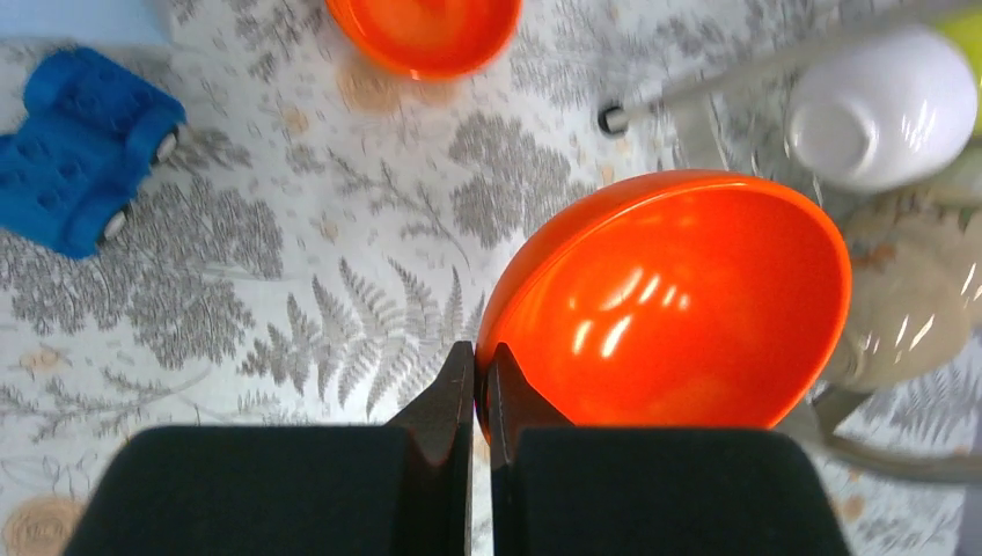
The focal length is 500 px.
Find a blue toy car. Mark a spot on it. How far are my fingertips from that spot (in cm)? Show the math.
Where the fingertips would meet: pixel (486, 346), depth ≈ 14.9 cm
Blue toy car: pixel (81, 144), depth ≈ 22.8 cm
Ahead = object depth - fingertip depth = 22.8 - 14.9 = 7.9 cm
Right of the fingertips ≈ -18.8 cm
Down from the fingertips ≈ -8.3 cm
Total distance = √(ahead² + right² + down²) = √(7.9² + (-18.8)² + (-8.3)²) = 22.0 cm
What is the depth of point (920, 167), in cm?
32.1
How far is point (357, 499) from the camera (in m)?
0.031
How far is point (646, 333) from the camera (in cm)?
18.0
